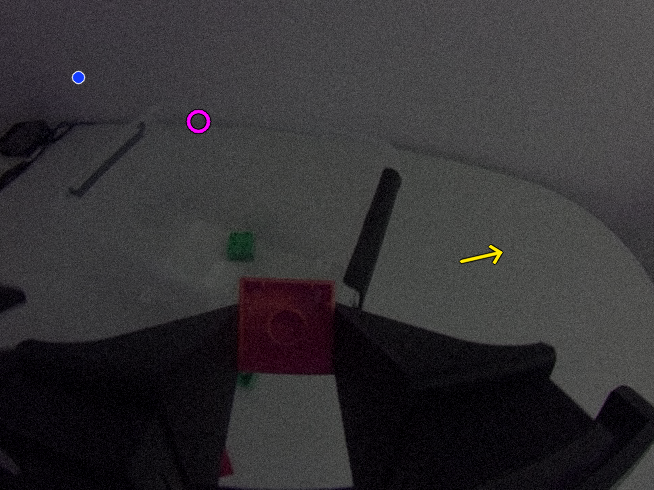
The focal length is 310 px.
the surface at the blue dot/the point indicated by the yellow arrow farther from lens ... surface at the blue dot
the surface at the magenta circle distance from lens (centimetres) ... 28.7
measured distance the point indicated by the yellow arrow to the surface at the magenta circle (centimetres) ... 43.1
